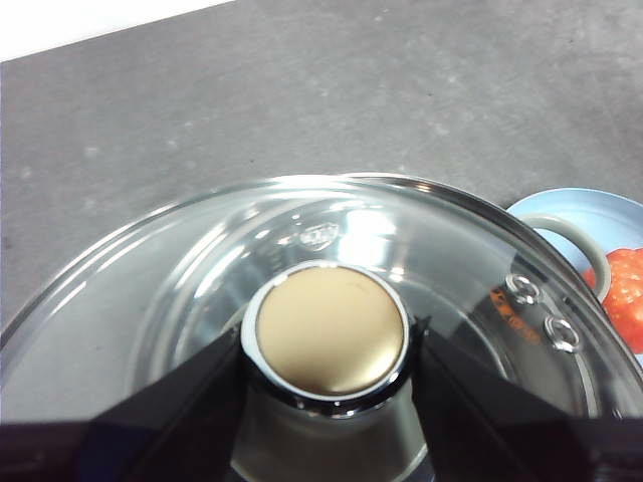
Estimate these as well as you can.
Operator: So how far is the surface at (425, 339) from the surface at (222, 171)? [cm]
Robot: about 38.3 centimetres
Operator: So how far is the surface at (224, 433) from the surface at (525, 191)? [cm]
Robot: about 42.2 centimetres
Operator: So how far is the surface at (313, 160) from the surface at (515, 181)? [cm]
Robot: about 20.4 centimetres
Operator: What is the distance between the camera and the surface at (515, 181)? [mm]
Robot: about 459 millimetres
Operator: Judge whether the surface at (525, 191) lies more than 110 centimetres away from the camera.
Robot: no
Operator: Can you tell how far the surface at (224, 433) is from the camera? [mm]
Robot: about 103 millimetres
